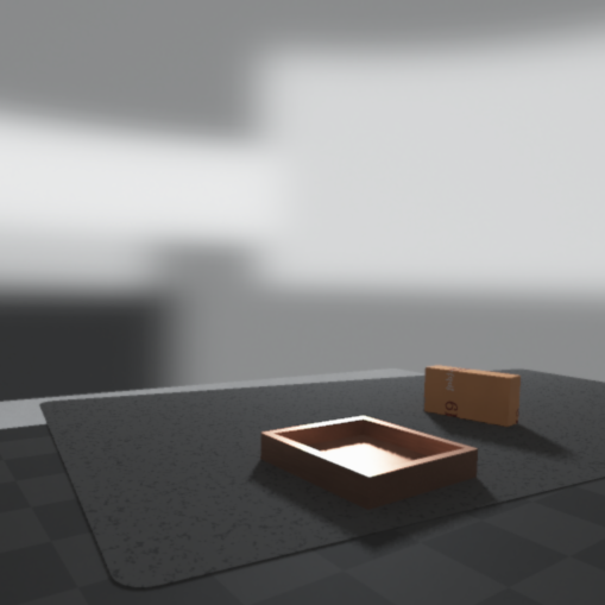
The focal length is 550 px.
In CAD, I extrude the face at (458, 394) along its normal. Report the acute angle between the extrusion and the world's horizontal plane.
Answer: 0°
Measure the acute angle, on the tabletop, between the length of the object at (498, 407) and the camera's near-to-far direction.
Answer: 47°
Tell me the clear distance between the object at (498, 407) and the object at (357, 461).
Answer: 123 millimeters
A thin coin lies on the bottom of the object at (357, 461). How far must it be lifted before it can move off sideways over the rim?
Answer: 12 millimeters
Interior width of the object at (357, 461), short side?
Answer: 80 millimeters
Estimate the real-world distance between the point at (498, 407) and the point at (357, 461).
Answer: 185 millimeters
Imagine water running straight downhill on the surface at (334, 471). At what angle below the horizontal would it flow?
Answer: 90°
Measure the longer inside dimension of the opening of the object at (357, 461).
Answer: 90 millimeters
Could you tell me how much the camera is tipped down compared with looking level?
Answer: 1°
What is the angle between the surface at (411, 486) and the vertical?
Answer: 0°
